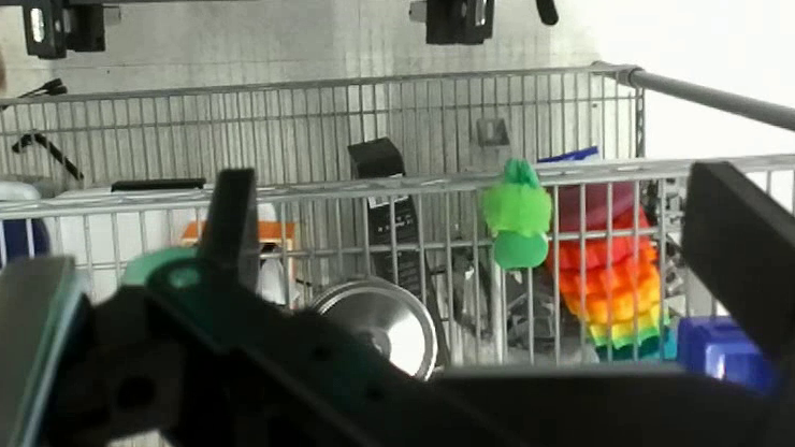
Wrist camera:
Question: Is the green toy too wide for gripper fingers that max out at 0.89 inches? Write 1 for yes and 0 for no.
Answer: 1

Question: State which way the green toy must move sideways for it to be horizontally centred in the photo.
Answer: left

